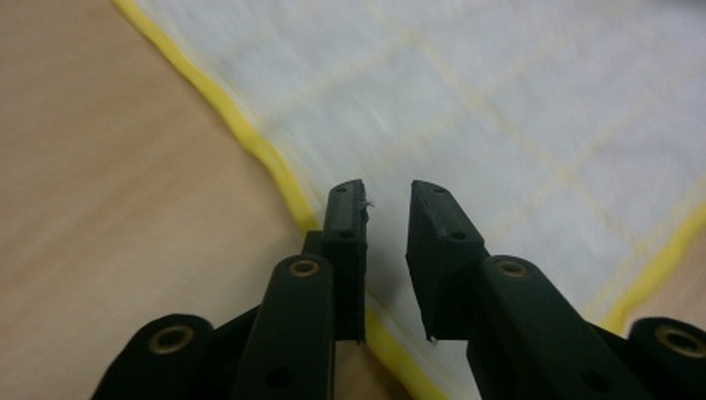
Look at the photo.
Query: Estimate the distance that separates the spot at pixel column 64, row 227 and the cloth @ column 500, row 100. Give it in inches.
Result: 6.9 inches.
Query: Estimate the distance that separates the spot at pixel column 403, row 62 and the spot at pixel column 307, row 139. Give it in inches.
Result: 2.3 inches.
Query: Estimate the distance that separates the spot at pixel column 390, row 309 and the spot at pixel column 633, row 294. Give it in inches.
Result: 3.2 inches.
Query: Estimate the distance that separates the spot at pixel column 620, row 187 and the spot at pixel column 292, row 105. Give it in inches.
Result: 5.2 inches.
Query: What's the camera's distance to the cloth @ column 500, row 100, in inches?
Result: 6.0 inches.
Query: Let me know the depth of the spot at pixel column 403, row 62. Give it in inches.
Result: 6.4 inches.
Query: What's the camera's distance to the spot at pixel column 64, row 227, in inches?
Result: 5.0 inches.
